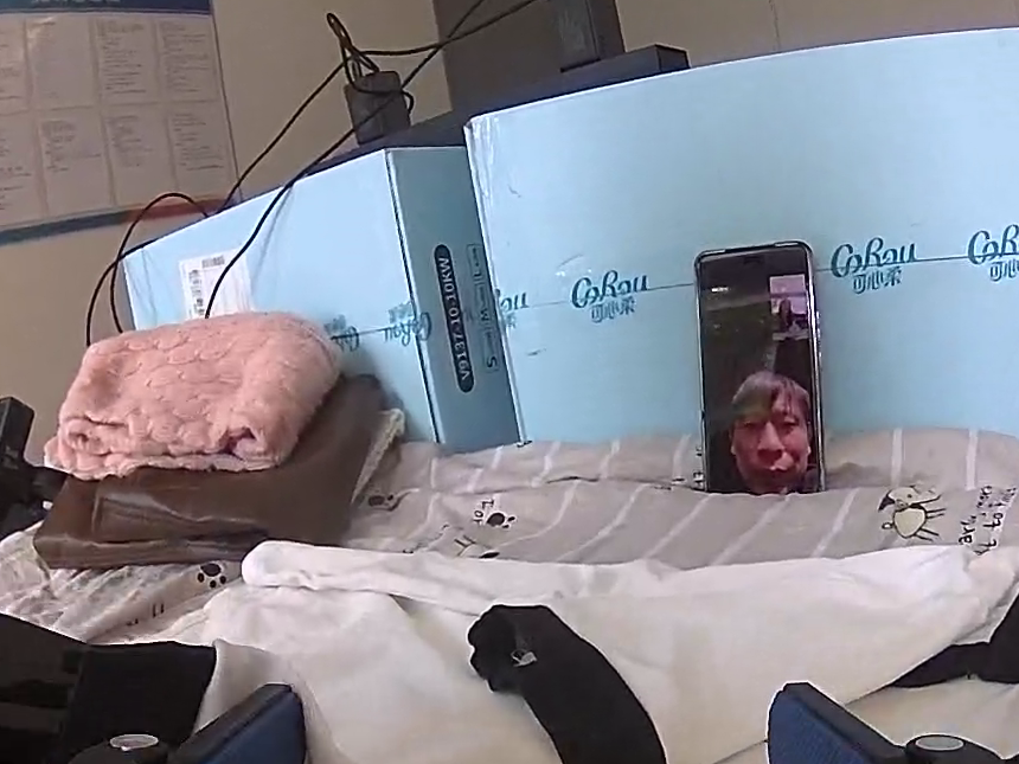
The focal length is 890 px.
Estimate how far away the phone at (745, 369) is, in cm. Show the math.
Real size: about 7.2 cm
Opposite edges: (700, 372), (818, 366)
Size in the image = sqrt((818 - 700)^2 + (372 - 366)^2) = 118 px
Distance = focal length * real size / size in the image = 890 * 7.2 / 118 = 54.3 cm
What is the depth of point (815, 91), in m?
0.480
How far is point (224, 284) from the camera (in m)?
0.808
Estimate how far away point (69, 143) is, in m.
2.119
